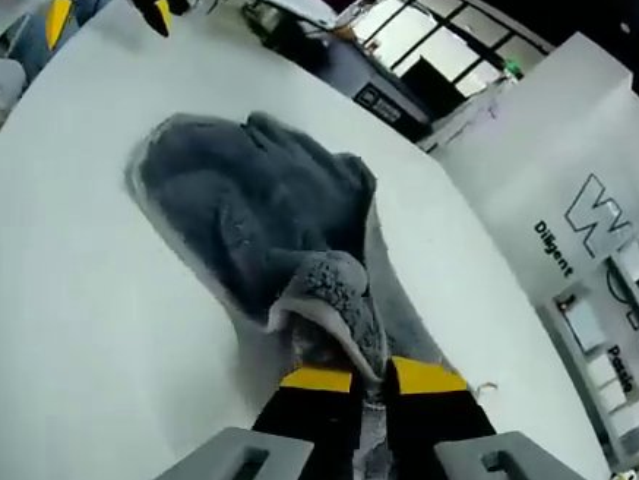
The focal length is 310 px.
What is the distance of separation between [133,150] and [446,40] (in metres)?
4.676

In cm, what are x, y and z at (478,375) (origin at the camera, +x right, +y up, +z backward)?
(20.0, -18.3, -33.8)

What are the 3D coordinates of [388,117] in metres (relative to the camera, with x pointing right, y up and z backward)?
(0.561, 1.028, -2.411)

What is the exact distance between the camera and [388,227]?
426 millimetres

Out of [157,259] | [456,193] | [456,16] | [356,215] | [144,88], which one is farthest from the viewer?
[456,16]

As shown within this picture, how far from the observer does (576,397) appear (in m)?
0.620

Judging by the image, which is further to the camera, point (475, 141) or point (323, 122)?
point (475, 141)

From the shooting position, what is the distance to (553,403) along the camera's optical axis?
456mm

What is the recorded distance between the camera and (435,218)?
0.609m

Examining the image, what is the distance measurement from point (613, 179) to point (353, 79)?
7.700 feet

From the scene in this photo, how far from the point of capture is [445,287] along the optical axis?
0.437 metres

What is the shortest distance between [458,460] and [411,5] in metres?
5.734

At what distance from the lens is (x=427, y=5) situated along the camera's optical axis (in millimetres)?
3713

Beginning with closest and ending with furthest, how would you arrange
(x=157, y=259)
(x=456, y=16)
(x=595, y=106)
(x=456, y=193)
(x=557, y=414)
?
(x=157, y=259), (x=557, y=414), (x=456, y=193), (x=595, y=106), (x=456, y=16)

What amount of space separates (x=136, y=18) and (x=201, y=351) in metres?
0.447

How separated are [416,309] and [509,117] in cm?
266.2

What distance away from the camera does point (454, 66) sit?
335.8cm

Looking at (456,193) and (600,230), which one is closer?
(456,193)

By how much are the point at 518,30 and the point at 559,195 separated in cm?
242.5

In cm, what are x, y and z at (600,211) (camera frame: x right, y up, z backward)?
(226.2, 19.1, -173.8)

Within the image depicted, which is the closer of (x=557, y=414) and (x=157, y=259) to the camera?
(x=157, y=259)

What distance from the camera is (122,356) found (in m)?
0.128

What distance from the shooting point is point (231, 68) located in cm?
40.7
